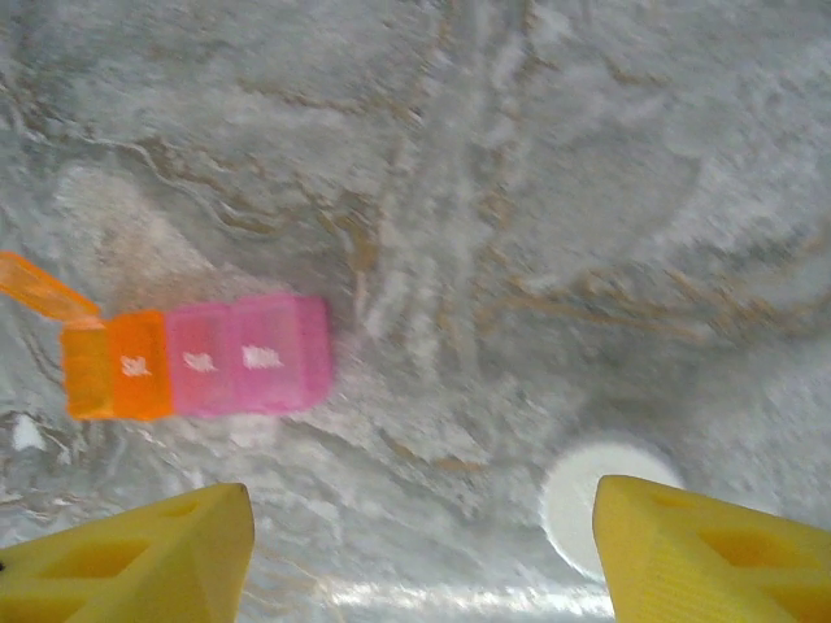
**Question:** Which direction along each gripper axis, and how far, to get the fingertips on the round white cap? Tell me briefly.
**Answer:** 4.3cm to the right, 4.2cm down and 3.9cm forward from the fingertips.

